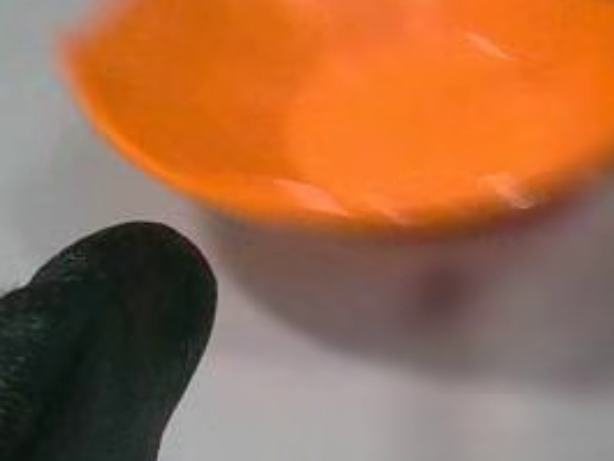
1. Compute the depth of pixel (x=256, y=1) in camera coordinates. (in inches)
14.2 inches
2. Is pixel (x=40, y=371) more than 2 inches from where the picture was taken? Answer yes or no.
Yes
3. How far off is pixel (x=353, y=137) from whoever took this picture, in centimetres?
33.3 centimetres
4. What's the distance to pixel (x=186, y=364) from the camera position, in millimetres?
99 millimetres
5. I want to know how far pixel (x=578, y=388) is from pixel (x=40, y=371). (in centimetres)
19.1 centimetres
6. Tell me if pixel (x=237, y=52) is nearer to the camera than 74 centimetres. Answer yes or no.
Yes
